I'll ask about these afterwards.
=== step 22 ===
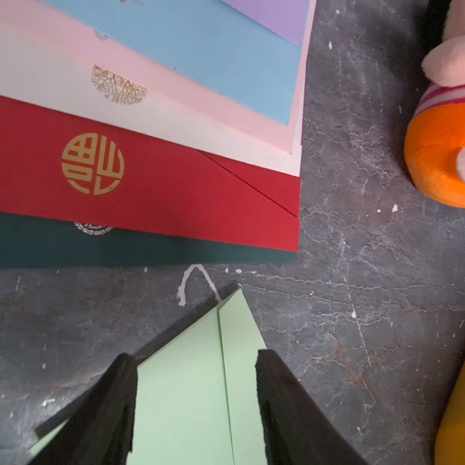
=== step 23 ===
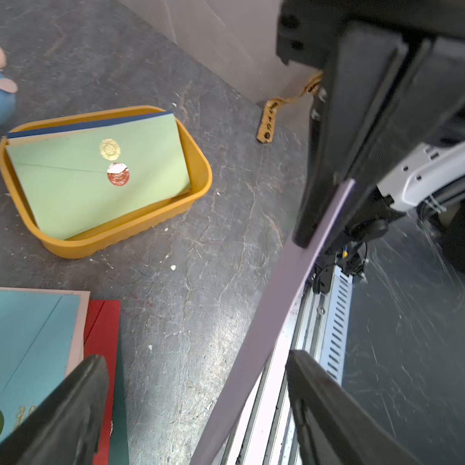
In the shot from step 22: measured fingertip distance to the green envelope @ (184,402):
0.049 metres
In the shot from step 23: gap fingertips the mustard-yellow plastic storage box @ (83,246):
0.219 metres
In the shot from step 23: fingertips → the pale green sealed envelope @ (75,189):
0.283 metres
